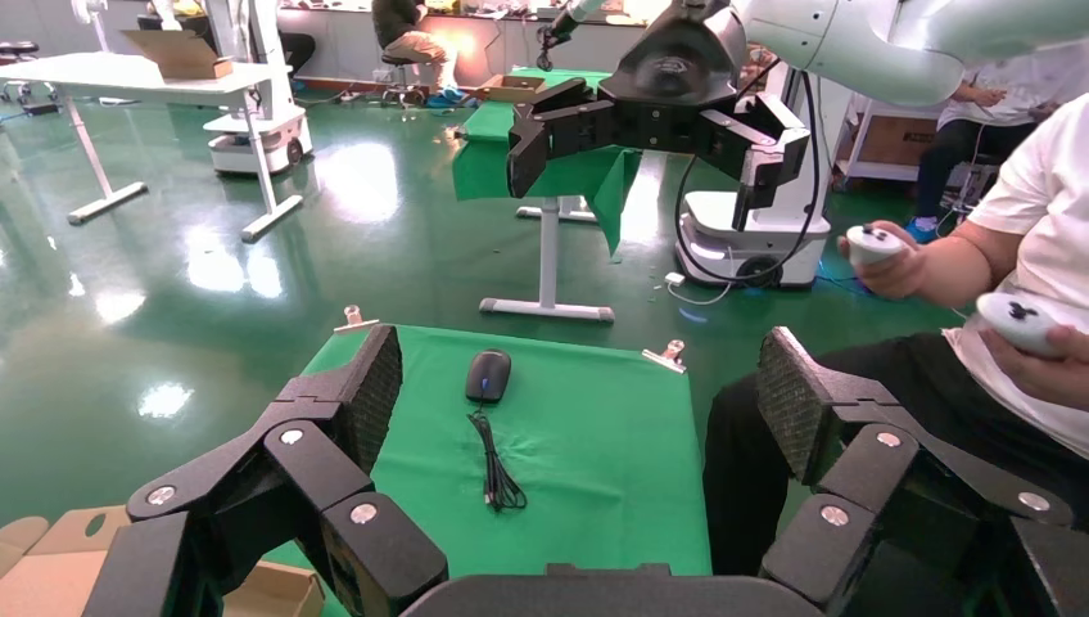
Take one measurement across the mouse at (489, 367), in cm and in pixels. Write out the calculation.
Physical size ≈ 8.3 cm
Edge pixels: (482, 403), (494, 349)
Size in the image = sqrt((494 - 482)^2 + (403 - 349)^2) = 55 px
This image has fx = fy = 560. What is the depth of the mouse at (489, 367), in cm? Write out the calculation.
Depth = focal length * physical size / size in the image = 560 * 8.3 / 55 = 84.5 cm
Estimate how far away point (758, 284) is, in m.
2.449
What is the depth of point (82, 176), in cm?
345.1
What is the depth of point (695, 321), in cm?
222.8
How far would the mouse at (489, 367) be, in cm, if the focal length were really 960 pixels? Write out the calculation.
Depth = focal length * physical size / size in the image = 960 * 8.3 / 55 = 144.9 cm
